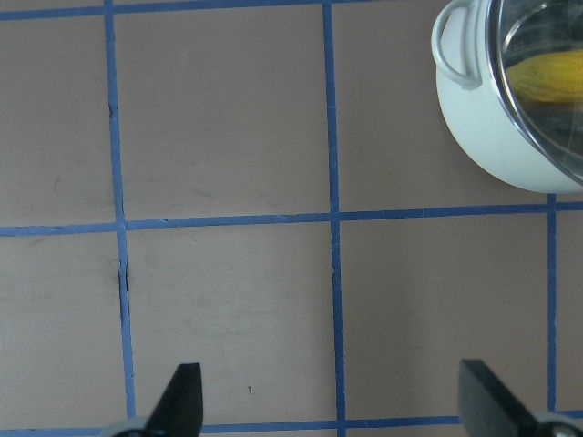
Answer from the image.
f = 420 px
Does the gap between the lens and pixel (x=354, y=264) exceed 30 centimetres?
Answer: yep
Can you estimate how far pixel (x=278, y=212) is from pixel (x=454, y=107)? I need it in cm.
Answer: 20.9 centimetres
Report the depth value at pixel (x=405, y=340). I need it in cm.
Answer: 47.5 centimetres
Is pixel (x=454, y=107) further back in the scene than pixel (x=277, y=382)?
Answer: nope
